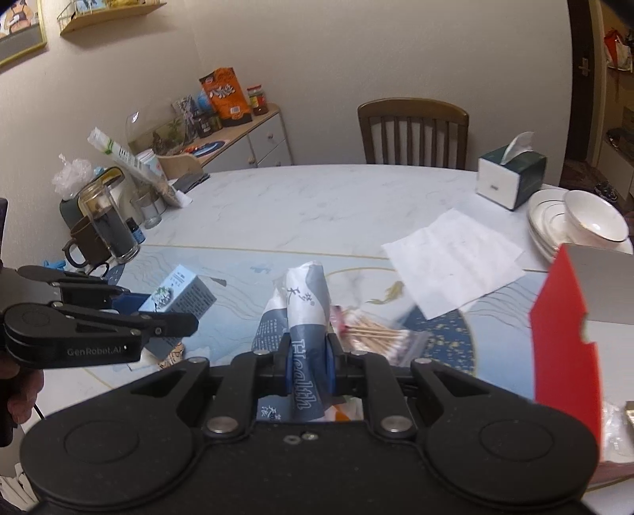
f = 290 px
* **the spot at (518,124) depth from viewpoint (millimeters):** 881
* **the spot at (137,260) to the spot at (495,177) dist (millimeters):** 701
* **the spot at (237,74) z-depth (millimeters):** 1115
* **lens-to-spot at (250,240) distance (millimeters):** 498
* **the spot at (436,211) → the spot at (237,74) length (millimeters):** 1178
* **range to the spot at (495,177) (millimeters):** 420
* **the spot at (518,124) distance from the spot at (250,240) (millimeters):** 1166
